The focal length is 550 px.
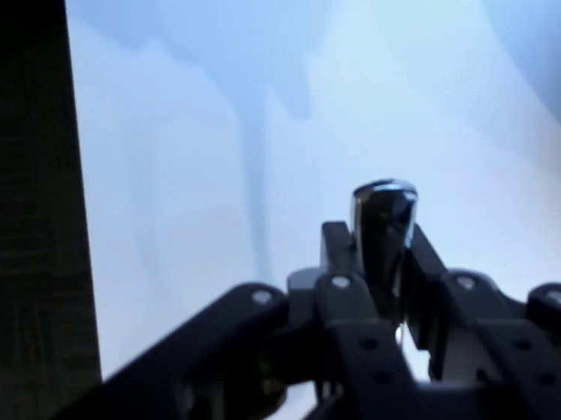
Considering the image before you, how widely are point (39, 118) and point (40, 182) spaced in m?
0.100

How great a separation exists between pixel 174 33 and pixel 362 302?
14.6cm

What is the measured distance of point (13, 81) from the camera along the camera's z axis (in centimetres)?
84.0

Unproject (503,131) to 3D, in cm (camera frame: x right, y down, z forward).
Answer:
(9.0, -3.2, 22.6)

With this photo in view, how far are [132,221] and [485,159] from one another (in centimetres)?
14.6

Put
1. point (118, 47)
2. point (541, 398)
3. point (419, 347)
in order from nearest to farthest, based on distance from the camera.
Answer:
point (541, 398), point (419, 347), point (118, 47)

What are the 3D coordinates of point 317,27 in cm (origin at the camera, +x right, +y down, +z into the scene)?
(1.5, -7.3, 22.0)

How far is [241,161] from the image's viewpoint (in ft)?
0.731

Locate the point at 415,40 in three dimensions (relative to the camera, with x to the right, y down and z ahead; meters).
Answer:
(0.054, -0.068, 0.222)

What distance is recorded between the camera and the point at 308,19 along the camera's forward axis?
0.219m

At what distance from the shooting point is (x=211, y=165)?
0.222m

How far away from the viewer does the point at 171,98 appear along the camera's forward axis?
21.9cm

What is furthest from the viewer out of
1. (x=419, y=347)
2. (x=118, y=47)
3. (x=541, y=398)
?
(x=118, y=47)

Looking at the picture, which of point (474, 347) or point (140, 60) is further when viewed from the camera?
point (140, 60)

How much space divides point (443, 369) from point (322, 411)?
45 millimetres

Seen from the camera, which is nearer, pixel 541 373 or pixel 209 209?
pixel 541 373

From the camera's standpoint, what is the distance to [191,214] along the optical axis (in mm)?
224

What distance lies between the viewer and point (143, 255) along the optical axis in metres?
0.224

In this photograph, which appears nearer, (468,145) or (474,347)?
(474,347)

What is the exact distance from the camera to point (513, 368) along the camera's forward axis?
0.092 metres

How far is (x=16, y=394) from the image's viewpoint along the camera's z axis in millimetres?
897

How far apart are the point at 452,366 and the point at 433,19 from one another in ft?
0.504

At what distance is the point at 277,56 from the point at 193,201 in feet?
0.221
